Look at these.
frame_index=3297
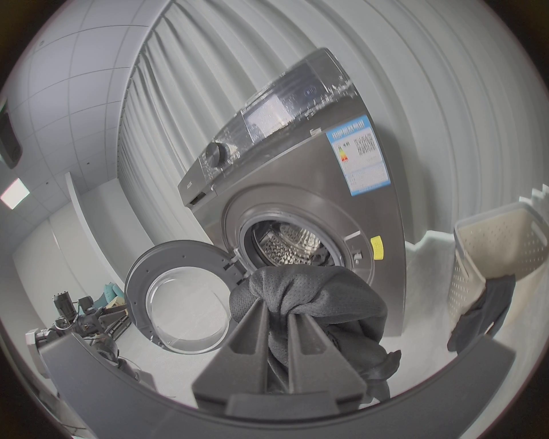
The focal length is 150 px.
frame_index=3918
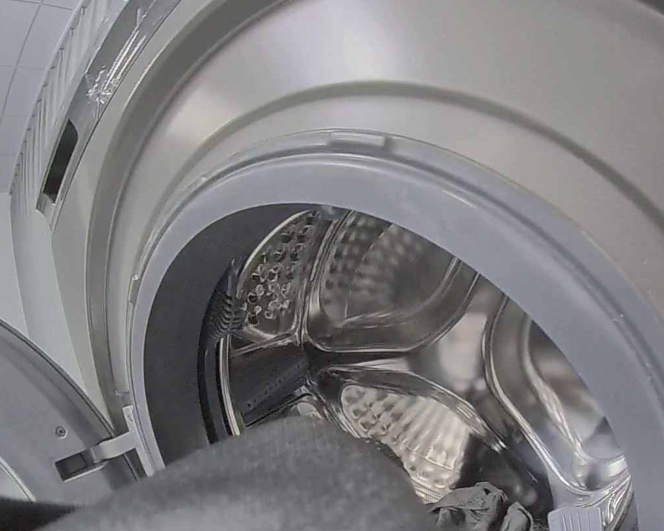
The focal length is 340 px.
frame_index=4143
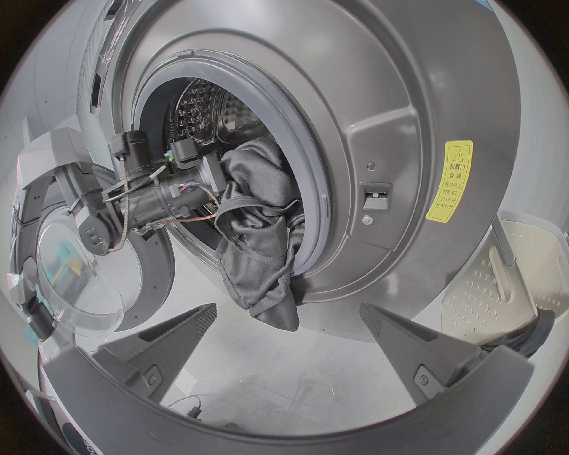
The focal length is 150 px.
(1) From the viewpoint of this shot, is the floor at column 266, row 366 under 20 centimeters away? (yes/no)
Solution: no
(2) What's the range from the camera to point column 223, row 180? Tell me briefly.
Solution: Somewhere near 17.4 centimeters.
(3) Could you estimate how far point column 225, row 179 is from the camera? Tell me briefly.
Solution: About 17.8 centimeters from the camera.
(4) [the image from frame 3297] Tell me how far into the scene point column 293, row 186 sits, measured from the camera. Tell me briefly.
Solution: 28.0 centimeters, roughly.
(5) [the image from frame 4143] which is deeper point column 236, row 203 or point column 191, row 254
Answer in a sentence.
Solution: Point column 191, row 254, it's more distant.
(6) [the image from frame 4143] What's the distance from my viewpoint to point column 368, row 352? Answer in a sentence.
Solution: It's roughly 33.1 centimeters from the lens.
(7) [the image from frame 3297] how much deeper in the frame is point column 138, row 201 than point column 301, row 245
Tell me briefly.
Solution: Around 166.8 centimeters, I think.
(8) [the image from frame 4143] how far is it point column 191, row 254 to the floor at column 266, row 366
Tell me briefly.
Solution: About 40.4 centimeters apart.
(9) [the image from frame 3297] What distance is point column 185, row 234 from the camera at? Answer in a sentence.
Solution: It's about 183.1 centimeters away.
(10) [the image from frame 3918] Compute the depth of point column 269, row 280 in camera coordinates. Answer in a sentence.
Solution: That's 46.3 centimeters.
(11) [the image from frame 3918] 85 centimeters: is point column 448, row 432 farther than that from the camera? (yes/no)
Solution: no
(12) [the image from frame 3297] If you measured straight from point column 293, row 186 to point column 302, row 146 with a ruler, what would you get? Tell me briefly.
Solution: Approximately 7.6 centimeters.
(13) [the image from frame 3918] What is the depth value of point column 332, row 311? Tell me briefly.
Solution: Maybe 50.8 centimeters.
